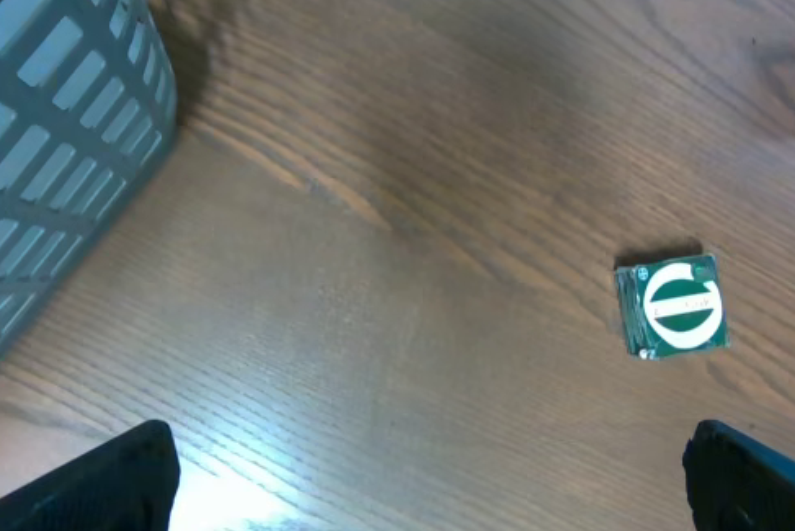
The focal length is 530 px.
how far sideways is the grey slatted basket @ 39,82 from the tool tip
=> Left: 5.0 inches.
Along the gripper's forward direction, how far do the fingertips have left to the grey slatted basket @ 39,82?
=> 4.4 inches.
According to the camera on the gripper, do we move up or down to point at the grey slatted basket @ 39,82?
=> Up.
